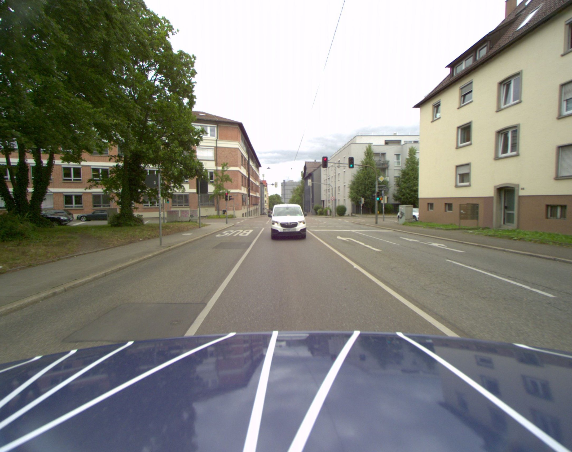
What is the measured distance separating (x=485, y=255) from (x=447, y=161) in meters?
13.1

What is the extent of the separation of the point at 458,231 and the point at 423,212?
7805 mm

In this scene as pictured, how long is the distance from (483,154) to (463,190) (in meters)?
2.80

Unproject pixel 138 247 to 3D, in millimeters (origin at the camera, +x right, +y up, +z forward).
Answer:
(-6275, -898, 10013)

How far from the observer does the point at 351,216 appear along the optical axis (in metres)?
39.7

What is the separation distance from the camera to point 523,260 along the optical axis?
333 inches

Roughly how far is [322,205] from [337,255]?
58208 millimetres

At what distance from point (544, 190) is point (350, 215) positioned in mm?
31487

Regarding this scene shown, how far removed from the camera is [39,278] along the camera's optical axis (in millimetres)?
5590

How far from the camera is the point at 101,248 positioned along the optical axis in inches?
360

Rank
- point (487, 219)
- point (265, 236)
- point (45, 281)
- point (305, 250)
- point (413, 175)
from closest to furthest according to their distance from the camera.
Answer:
point (45, 281)
point (305, 250)
point (265, 236)
point (487, 219)
point (413, 175)

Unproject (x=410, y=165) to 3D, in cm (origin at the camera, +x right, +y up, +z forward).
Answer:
(1998, 988, 3923)

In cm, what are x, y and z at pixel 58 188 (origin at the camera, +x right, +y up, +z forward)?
(-3026, 494, 3039)

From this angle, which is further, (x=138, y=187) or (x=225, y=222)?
(x=225, y=222)

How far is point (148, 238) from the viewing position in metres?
12.2

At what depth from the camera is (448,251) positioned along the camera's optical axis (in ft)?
33.1

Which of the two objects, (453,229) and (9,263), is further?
(453,229)

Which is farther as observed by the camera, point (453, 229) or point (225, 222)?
point (225, 222)

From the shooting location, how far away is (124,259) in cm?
767

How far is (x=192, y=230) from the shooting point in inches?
687

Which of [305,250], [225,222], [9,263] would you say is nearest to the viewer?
[9,263]

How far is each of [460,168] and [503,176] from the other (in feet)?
11.8

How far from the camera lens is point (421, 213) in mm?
23403
